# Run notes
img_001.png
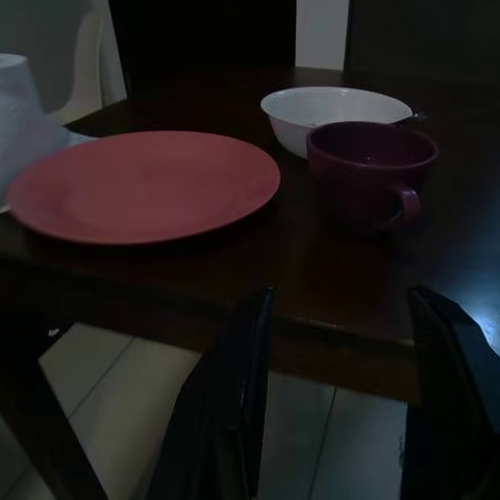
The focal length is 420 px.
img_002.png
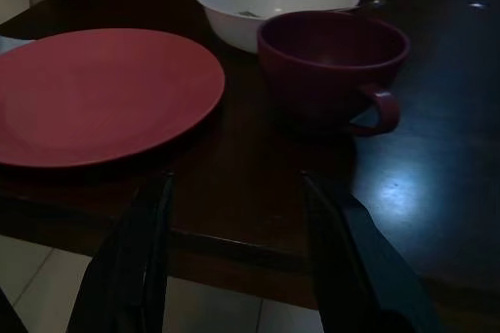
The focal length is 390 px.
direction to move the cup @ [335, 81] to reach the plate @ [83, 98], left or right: left
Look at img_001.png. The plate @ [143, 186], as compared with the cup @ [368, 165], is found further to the left in the image.
